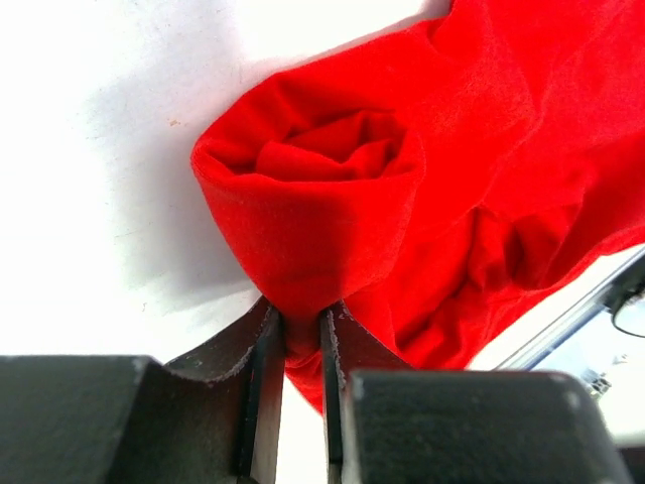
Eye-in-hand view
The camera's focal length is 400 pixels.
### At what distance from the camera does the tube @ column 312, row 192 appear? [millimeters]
The depth is 101mm.

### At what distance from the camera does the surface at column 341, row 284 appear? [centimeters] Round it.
Its depth is about 12cm.

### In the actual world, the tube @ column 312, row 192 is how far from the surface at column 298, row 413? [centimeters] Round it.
Best guess: 17cm.

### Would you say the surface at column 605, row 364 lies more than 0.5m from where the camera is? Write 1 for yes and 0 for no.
1

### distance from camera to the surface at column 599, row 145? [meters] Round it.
Roughly 0.21m from the viewpoint.

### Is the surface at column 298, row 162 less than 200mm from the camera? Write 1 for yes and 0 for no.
1

